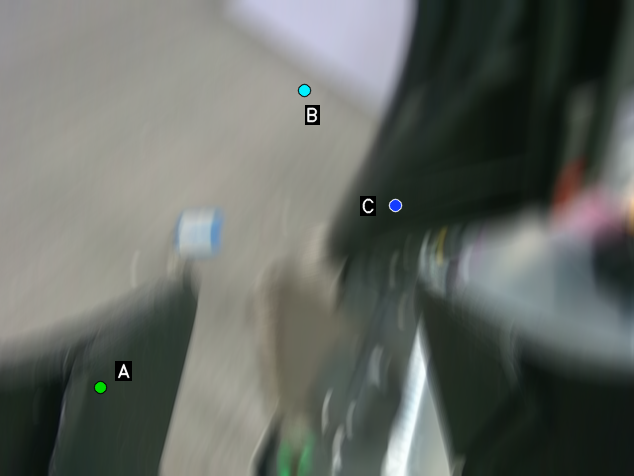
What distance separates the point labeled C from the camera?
About 14.3 cm
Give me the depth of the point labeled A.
About 8.0 cm
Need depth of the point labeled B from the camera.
About 64.8 cm
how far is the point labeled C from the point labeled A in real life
About 10.6 cm
